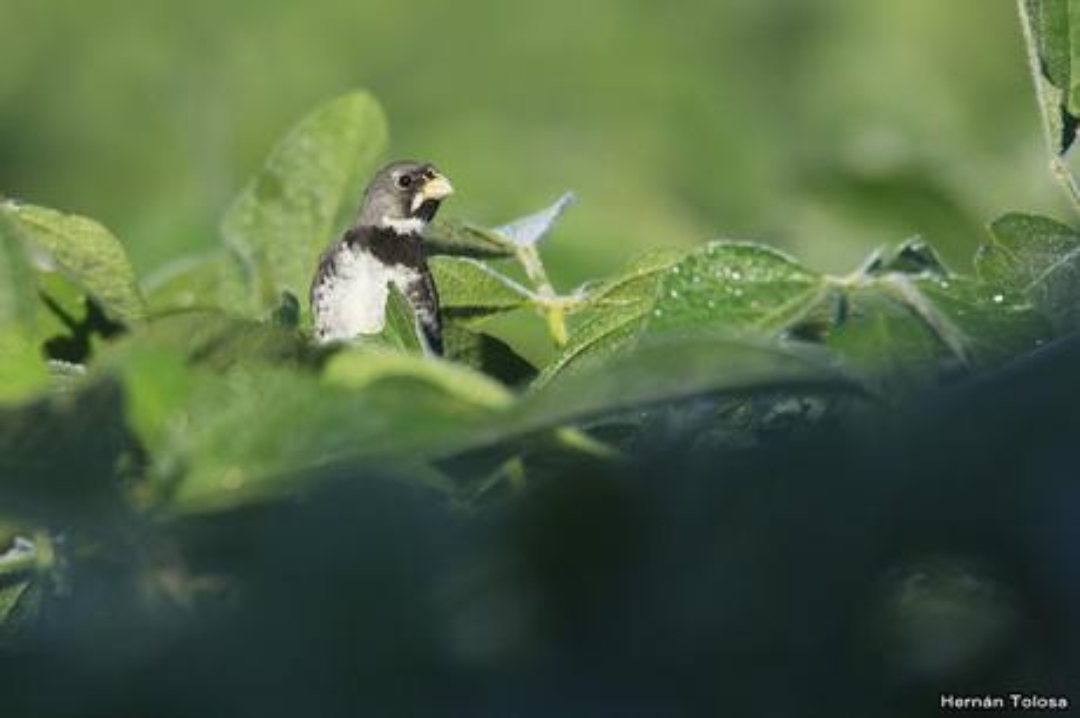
* **deeper of the plant stem at column 545, row 292 and the broad green leaf at column 675, row 376:** plant stem
